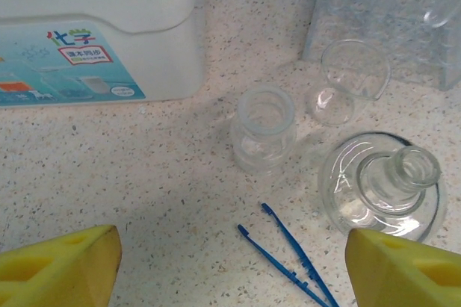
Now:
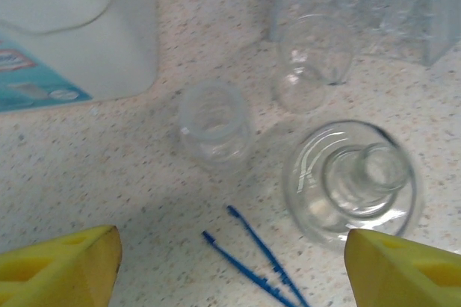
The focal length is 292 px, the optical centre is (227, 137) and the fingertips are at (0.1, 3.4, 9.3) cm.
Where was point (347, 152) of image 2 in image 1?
[379, 157]
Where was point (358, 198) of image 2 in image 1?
[392, 196]
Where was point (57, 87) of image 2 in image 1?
[119, 83]
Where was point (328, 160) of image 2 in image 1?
[362, 164]
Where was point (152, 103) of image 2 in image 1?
[195, 107]
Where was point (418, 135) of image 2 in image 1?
[437, 154]
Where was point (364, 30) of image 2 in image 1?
[388, 56]
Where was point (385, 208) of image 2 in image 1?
[415, 207]
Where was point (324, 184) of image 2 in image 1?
[359, 184]
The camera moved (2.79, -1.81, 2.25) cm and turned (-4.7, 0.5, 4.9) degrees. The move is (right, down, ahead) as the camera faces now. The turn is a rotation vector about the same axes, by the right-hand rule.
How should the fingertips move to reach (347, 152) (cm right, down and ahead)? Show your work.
Same point in image 1: (379, 157)
Lens distortion: small
Without the rotation = (379, 157) rotated by (4.7, -0.5, -4.9) degrees = (376, 120)
Parallax in y = 120 − 152 = -32 px
Pixels from centre = 120 − 137 = -17 px
Depth = (focal length × move down − pixels from centre × move ahead) ÷ parallax = (292 × (-1.81) − (-17) × 2.25) ÷ (-32) = (-528.52 − (-38.25)) ÷ (-32) = -490.27 ÷ (-32) = 15.3 cm
Right of the camera = (x − centre x) × depth ÷ focal length = (347 − 227) × 15.3 ÷ 292 = 6.3 cm
Down from the camera = (y − centre y) × depth ÷ focal length = (152 − 137) × 15.3 ÷ 292 = 0.8 cm
From the fingertips = (right, down, depth) − fingertips = (6.3, 0.8, 15.3) − (0.1, 3.4, 9.3) = (6.2, -2.6, 6.0) cm
Between the fingers? no
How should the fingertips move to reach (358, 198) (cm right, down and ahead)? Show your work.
Same point in image 1: (392, 196)
Lens distortion: small
Without the rotation = (392, 196) rotated by (4.7, -0.5, -4.9) degrees = (390, 157)
Parallax in y = 157 − 198 = -41 px
Pixels from centre = 157 − 137 = 20 px
Depth = (focal length × move down − pixels from centre × move ahead) ÷ parallax = (292 × (-1.81) − 20 × 2.25) ÷ (-41) = (-528.52 − 45) ÷ (-41) = -573.52 ÷ (-41) = 14.0 cm
Right of the camera = (x − centre x) × depth ÷ focal length = (358 − 227) × 14.0 ÷ 292 = 6.3 cm
Down from the camera = (y − centre y) × depth ÷ focal length = (198 − 137) × 14.0 ÷ 292 = 2.9 cm
From the fingertips = (right, down, depth) − fingertips = (6.3, 2.9, 14.0) − (0.1, 3.4, 9.3) = (6.2, -0.5, 4.7) cm
Between the fingers? no
